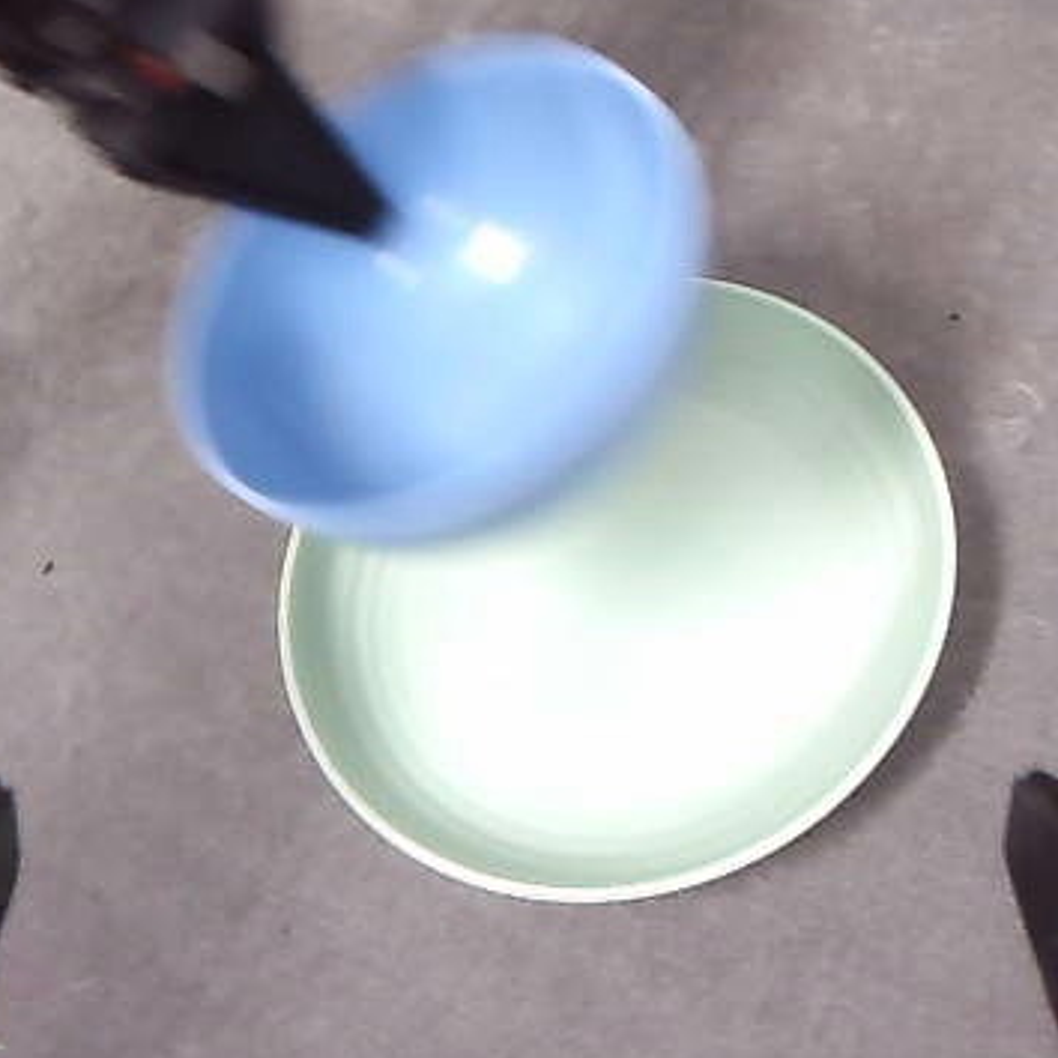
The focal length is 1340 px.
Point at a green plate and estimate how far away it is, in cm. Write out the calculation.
Pixel: (596, 700)
Edges: (352, 806), (931, 447)
Apparent span = √((931 − 352)² + (806 − 447)²) = 681 px
Real span ≈ 18.9 cm
Depth = focal length × real span / apparent span = 1340 × 18.9 / 681 = 37.2 cm
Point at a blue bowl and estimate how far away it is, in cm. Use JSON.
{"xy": [398, 387], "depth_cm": 36.6}
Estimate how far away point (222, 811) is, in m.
0.413
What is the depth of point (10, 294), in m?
0.551
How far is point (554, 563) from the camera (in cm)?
41.7
